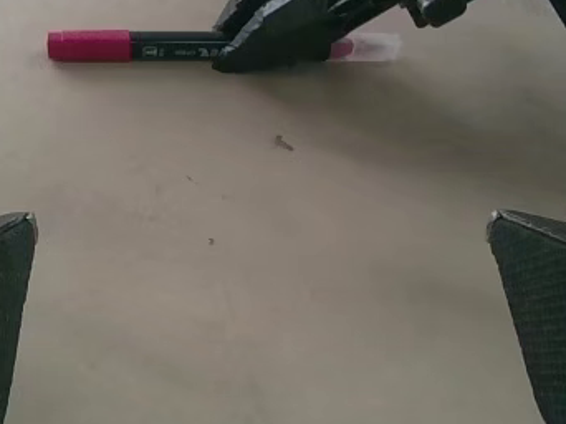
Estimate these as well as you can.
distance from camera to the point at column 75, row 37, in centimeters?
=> 21.3 cm
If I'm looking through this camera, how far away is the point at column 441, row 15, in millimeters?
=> 190 mm
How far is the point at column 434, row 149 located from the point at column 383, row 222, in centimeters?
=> 4.0 cm
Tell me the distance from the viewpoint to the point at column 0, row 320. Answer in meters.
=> 0.081 m
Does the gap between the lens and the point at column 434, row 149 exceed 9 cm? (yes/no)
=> Yes
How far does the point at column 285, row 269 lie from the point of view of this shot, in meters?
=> 0.181 m
